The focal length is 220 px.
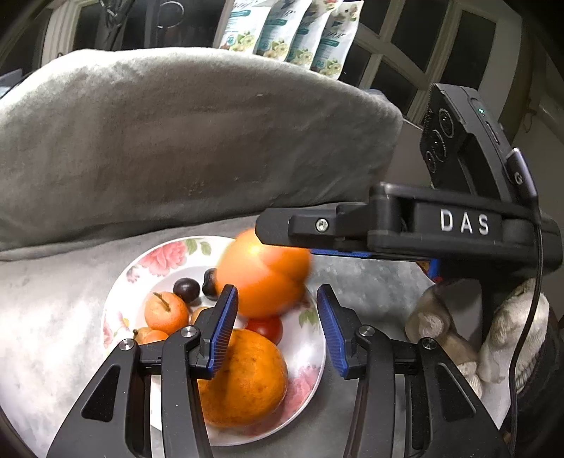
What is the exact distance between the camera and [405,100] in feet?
4.170

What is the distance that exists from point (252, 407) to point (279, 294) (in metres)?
0.077

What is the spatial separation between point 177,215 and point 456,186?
0.871 feet

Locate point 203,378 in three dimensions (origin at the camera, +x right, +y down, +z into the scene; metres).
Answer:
(-0.027, 0.053, 0.063)

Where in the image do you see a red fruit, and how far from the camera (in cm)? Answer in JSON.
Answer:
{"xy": [267, 327], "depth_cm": 15.8}

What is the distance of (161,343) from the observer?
2.81 inches

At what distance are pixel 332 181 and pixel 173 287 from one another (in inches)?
10.63

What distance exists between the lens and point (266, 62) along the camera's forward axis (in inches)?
6.44

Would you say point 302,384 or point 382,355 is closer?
point 382,355

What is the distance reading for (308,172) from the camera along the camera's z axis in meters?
0.291

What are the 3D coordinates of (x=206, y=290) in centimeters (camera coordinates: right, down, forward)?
(-6.2, 4.9, 17.6)

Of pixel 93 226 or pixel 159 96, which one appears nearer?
pixel 159 96

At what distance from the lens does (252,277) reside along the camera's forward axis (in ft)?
0.452

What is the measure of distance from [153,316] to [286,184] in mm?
227

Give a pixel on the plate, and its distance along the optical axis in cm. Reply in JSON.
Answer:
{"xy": [310, 356], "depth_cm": 15.2}

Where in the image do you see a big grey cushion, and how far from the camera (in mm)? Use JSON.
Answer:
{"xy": [176, 134], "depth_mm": 166}

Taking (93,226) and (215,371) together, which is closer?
(215,371)

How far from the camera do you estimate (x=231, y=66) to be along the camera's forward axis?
0.148 m

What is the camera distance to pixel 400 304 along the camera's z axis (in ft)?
0.780

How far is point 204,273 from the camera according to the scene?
0.193 meters
